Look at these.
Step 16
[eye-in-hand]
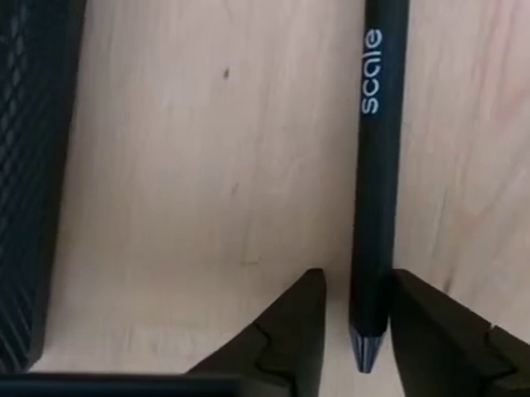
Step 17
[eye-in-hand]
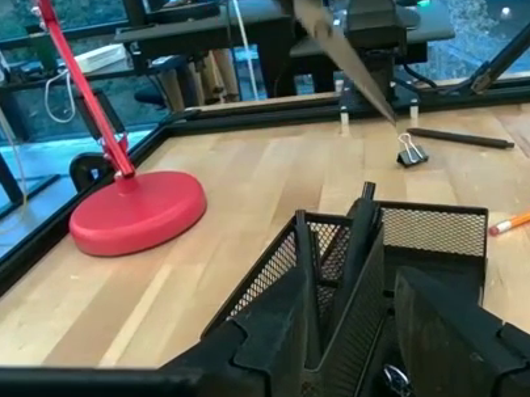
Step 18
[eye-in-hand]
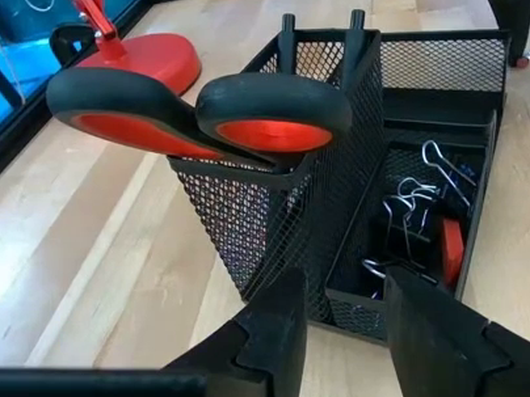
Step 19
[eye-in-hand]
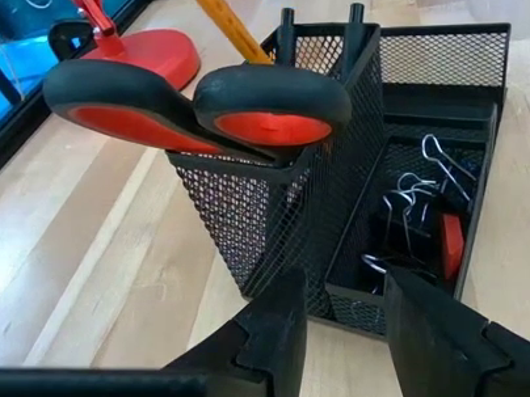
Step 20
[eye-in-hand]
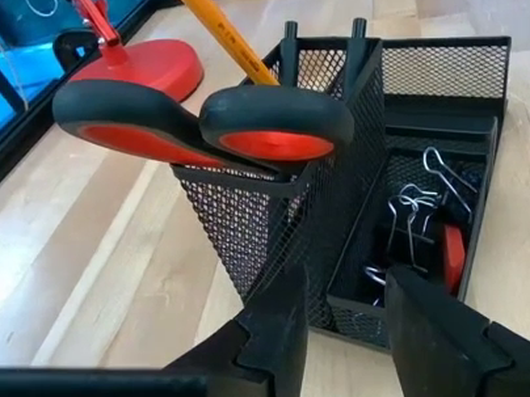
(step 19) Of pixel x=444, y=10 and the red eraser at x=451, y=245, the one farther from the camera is pixel x=444, y=10.
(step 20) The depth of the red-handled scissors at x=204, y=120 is 10.0 centimeters.
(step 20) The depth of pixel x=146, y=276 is 26.1 centimeters.
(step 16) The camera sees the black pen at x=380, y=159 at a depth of 8.7 centimeters.
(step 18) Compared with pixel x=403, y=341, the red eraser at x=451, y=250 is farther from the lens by 10.2 centimeters.
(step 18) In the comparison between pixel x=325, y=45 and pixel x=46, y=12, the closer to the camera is pixel x=325, y=45.
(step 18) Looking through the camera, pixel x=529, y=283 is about 18.3 centimeters away.
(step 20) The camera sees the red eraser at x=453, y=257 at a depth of 18.9 centimeters.
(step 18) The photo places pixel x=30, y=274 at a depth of 28.6 centimeters.
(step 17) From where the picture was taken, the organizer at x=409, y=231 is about 33.5 centimeters away.
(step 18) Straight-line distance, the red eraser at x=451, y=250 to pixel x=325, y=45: 11.6 centimeters.
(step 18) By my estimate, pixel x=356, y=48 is 19.0 centimeters from the camera.
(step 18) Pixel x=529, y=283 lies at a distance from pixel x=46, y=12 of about 351.5 centimeters.
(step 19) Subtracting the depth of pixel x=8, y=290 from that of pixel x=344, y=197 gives -9.2 centimeters.
